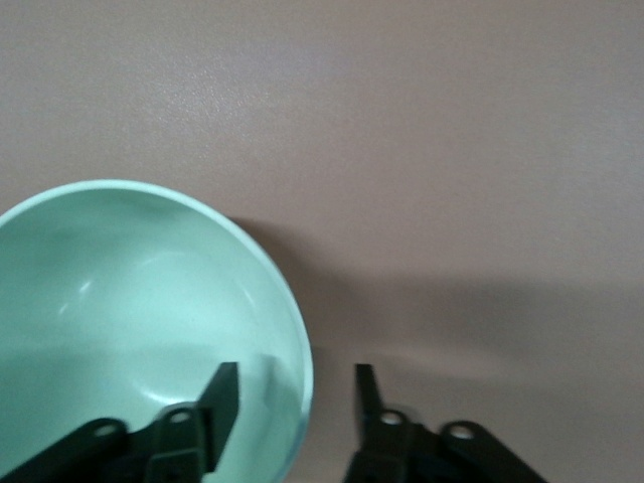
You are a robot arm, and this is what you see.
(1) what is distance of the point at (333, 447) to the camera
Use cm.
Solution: ~19.4 cm
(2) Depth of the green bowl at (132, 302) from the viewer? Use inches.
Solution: ~7.3 in
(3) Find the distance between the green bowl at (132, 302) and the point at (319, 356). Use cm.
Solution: ~9.3 cm
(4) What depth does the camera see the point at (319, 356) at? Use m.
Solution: ~0.190 m
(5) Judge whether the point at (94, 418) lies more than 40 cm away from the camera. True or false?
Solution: false
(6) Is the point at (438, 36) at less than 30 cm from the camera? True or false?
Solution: true
